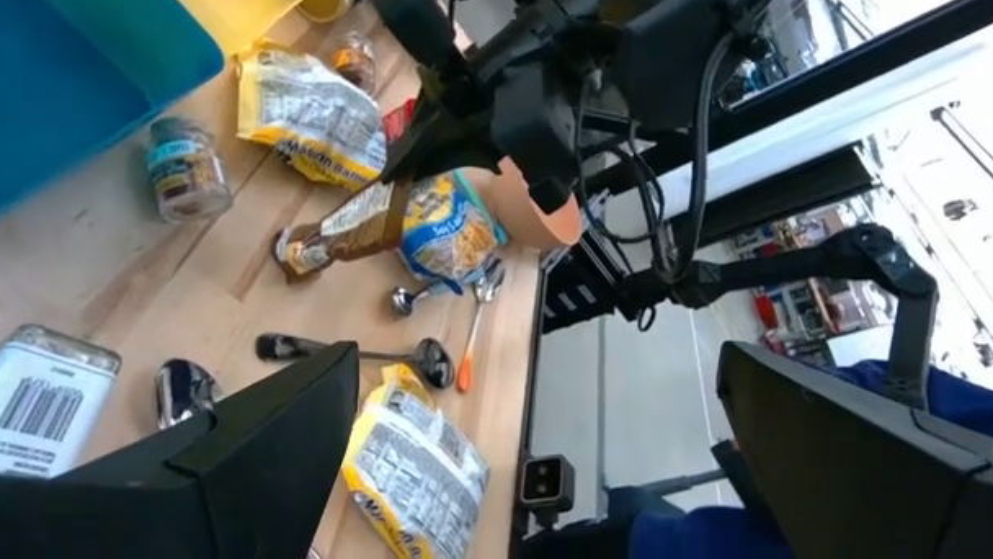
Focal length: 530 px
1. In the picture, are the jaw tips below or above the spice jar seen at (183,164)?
below
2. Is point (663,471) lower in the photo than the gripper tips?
yes
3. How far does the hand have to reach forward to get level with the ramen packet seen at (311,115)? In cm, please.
around 32.2 centimetres
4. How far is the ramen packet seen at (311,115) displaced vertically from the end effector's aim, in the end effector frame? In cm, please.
2.9 centimetres up
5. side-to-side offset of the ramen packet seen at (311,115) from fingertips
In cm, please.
15.1 centimetres left
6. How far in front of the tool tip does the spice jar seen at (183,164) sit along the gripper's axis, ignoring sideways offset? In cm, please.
around 21.7 centimetres
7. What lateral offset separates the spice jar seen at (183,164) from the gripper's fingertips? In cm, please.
19.5 centimetres left
